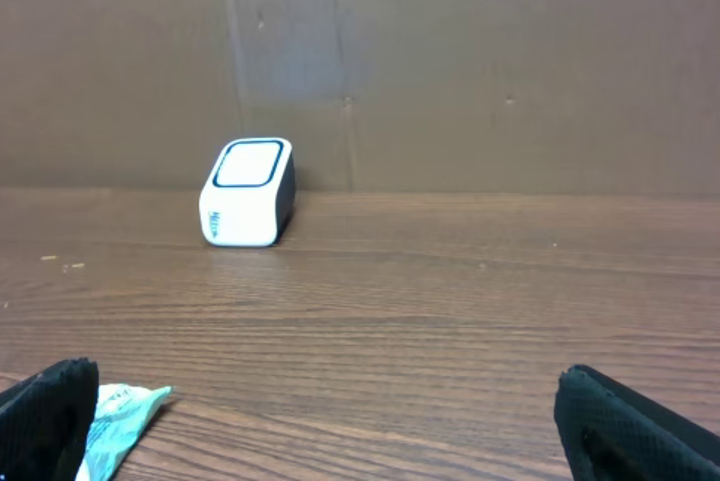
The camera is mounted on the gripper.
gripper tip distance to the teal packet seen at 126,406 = 28.6cm
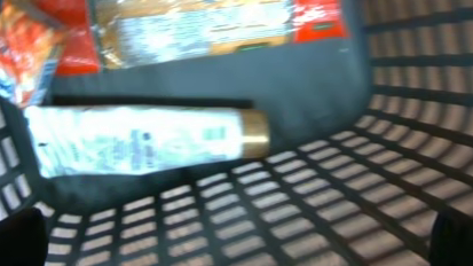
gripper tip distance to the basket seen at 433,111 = 29.0cm
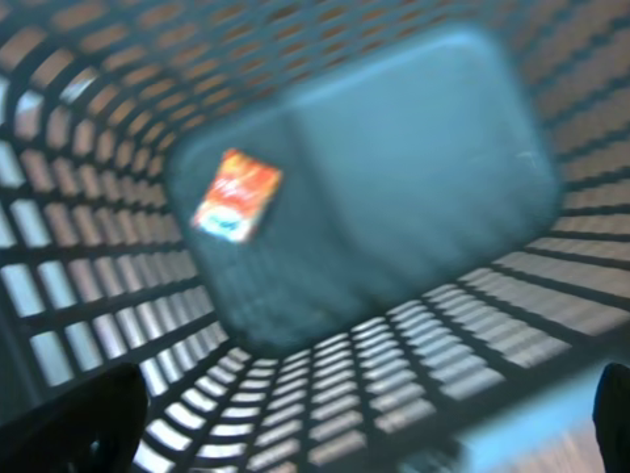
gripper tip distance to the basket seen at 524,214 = 37.2cm
